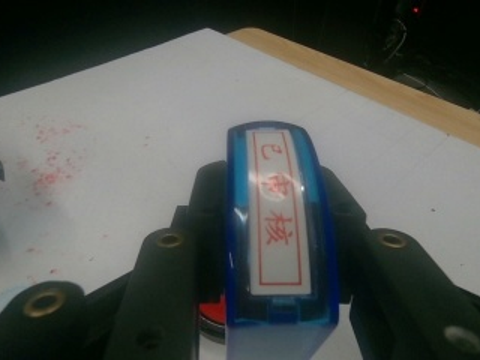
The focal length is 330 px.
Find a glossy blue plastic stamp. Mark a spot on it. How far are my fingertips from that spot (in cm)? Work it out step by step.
Where the fingertips would meet: pixel (260, 198), depth ~ 11.2 cm
Glossy blue plastic stamp: pixel (282, 293), depth ~ 7.3 cm
Forward = object depth - fingertip depth = 7.3 - 11.2 = -3.9 cm
Right of the fingertips ~ 0.2 cm
Down from the fingertips ~ 1.9 cm
Total distance = sqrt(forward**2 + right**2 + down**2) = sqrt((-3.9)**2 + 0.2**2 + 1.9**2) = 4.3 cm
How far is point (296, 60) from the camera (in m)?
0.483
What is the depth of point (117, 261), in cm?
23.0
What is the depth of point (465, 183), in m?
0.278
